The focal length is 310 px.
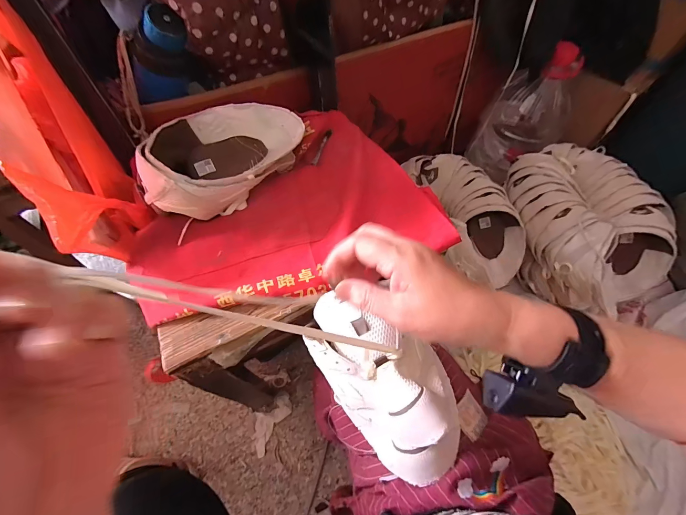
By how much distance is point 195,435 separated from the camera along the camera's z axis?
2.387ft

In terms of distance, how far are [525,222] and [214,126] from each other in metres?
0.719

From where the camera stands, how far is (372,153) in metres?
0.533

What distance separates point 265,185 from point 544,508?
52.0 cm

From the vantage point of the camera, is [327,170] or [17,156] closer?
[17,156]

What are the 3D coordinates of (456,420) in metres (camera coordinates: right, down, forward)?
(0.130, 0.188, 0.354)

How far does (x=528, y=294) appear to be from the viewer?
89.4cm

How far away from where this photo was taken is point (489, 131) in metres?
0.918

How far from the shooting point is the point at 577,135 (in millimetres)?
939

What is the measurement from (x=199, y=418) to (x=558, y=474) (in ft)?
2.610

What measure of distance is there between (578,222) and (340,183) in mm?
570

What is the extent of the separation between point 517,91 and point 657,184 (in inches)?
23.77

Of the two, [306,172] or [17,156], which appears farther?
[306,172]

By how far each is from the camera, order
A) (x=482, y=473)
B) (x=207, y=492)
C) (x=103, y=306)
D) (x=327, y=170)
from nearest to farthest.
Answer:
1. (x=103, y=306)
2. (x=482, y=473)
3. (x=207, y=492)
4. (x=327, y=170)

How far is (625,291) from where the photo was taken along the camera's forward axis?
0.836m

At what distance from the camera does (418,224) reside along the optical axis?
0.445 m

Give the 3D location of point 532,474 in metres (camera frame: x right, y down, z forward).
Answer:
(0.213, 0.243, 0.344)

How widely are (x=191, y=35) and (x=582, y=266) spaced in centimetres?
82.9

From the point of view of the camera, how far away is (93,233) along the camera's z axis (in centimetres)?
40.2

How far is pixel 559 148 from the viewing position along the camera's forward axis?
2.675 ft

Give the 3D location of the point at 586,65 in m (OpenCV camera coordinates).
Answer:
(0.653, -0.513, 0.824)

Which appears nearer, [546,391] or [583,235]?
[546,391]

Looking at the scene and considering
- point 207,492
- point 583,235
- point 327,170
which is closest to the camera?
point 207,492
